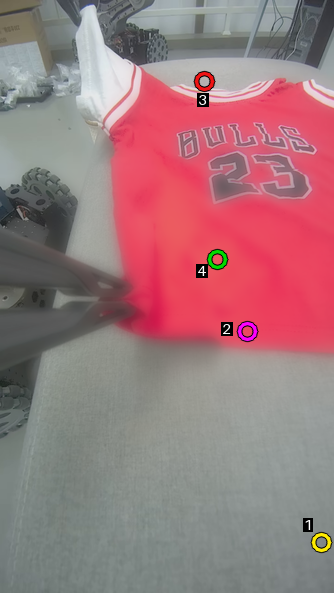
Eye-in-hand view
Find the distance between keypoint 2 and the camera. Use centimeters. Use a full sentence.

The depth of keypoint 2 is 14.7 cm.

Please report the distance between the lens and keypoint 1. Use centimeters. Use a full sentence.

Keypoint 1 appears at a camera distance of 9.9 cm.

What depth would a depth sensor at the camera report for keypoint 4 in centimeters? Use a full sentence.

The estimated depth of keypoint 4 from the camera is 17.0 cm.

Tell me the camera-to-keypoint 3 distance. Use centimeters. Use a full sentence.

Seen from the camera, keypoint 3 lies at a depth of 38.7 cm.

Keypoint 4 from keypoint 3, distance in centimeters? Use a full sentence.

As the crow flies, keypoint 4 to keypoint 3 is 41.3 cm.

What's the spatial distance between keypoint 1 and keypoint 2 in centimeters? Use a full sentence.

Between keypoint 1 and keypoint 2, the distance is 10.6 cm.

